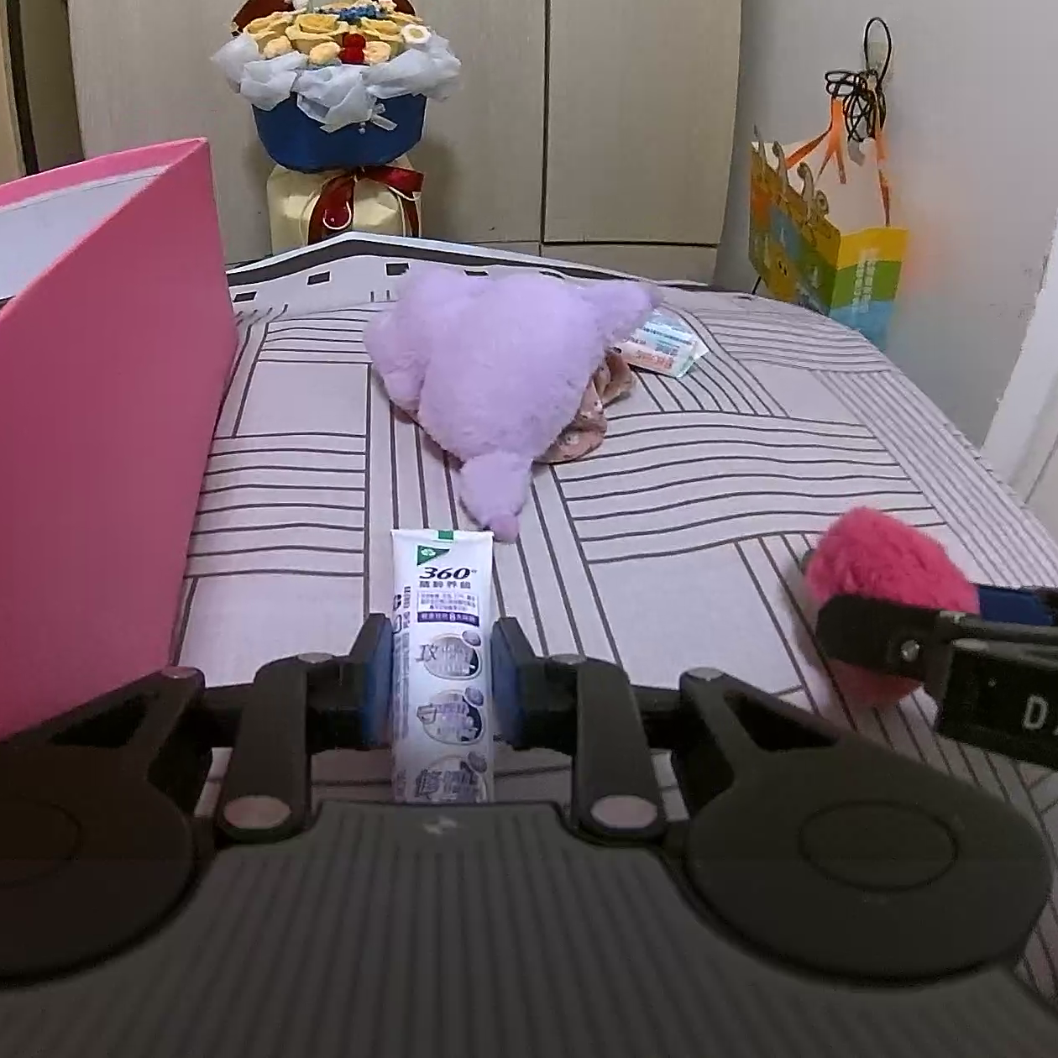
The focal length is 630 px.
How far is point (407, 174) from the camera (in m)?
0.681
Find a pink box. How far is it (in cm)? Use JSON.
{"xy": [10, 471], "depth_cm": 8.9}
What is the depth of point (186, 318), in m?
0.211
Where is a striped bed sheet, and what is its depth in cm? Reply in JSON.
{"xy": [724, 488], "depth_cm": 22.5}
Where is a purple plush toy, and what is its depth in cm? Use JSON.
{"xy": [505, 370], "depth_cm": 20.7}
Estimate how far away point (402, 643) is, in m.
0.138
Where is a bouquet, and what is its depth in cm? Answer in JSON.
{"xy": [337, 93], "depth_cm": 53.6}
